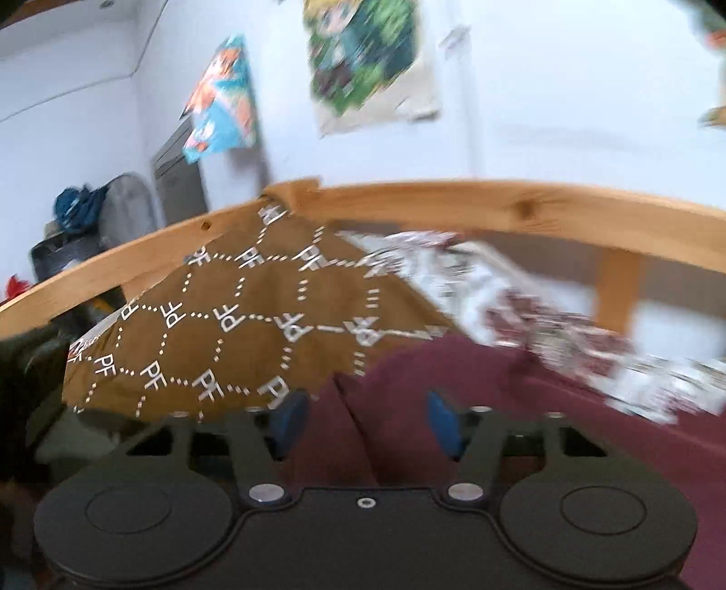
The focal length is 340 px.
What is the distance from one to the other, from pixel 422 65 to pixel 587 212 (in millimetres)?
301

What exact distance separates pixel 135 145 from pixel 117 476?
240.8 centimetres

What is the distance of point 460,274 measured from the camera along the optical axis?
36.4 centimetres

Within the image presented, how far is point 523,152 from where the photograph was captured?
1.133 ft

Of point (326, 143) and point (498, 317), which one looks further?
point (326, 143)

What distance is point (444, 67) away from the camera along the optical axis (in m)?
0.35

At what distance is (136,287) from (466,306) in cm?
48.0

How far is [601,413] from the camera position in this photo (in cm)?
18.9

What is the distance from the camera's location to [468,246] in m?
0.38

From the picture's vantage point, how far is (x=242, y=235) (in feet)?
1.29

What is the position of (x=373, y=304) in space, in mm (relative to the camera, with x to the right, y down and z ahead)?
(6, -9, 346)

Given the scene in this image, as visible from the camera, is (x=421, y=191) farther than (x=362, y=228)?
No

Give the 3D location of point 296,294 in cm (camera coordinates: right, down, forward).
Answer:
(-7.5, -2.0, 35.1)

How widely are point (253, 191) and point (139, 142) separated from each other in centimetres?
162.7

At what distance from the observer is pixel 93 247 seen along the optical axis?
155.6cm

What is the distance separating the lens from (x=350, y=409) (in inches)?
10.01

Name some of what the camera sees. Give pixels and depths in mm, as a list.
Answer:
- wooden rail (454, 204): 376 mm

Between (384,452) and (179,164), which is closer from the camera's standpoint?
(384,452)
